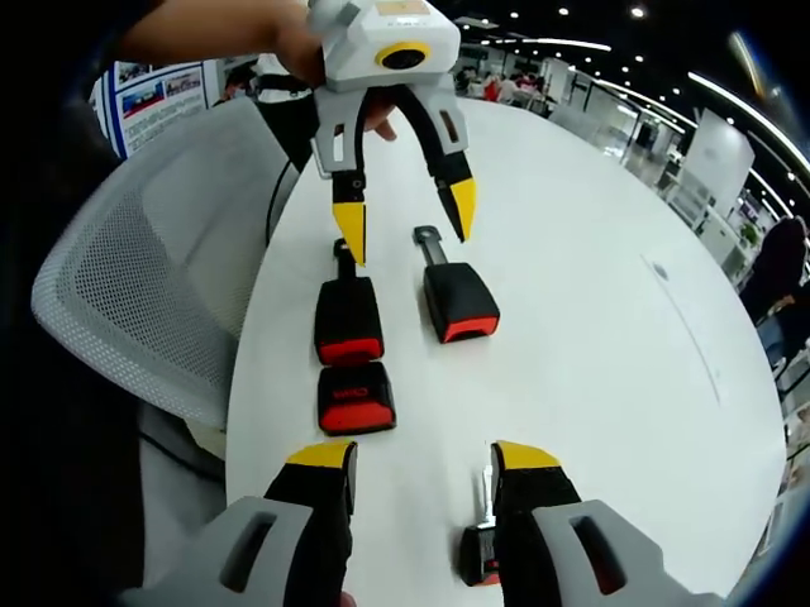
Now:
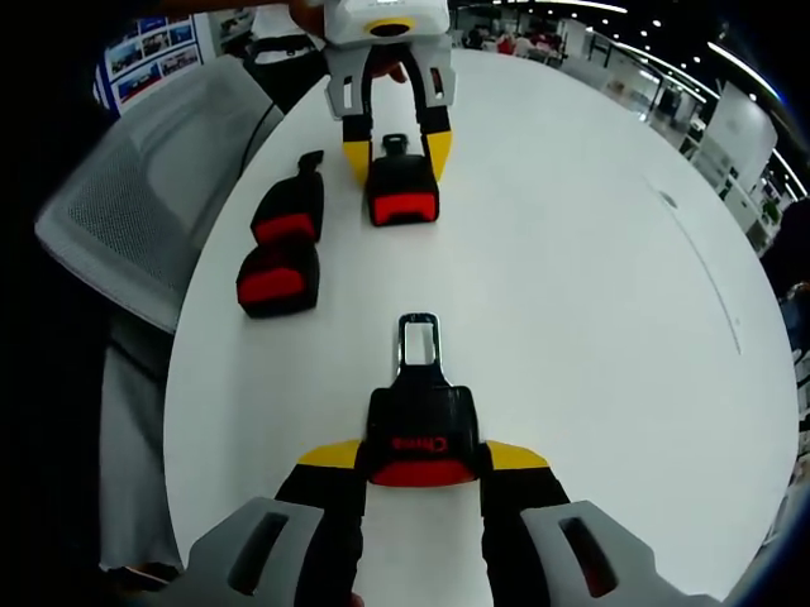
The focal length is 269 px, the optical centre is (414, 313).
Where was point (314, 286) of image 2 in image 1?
[393, 411]
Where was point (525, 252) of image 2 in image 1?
[558, 360]
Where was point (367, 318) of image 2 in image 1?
[443, 435]
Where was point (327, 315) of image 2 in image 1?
[407, 434]
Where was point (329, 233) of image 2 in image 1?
[391, 347]
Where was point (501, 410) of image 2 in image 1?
hidden
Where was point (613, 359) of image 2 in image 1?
[622, 438]
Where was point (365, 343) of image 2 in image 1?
[445, 457]
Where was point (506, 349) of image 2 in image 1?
[550, 447]
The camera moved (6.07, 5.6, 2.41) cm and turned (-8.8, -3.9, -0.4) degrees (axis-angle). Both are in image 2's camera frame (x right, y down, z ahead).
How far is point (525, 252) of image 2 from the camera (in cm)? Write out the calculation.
In image 1: (558, 360)
Lens distortion: too large to triangulate
Depth by eye ≈ 18.5 cm
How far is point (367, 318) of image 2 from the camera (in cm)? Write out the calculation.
In image 1: (443, 435)
Lens distortion: too large to triangulate
Depth by eye ≈ 16.1 cm
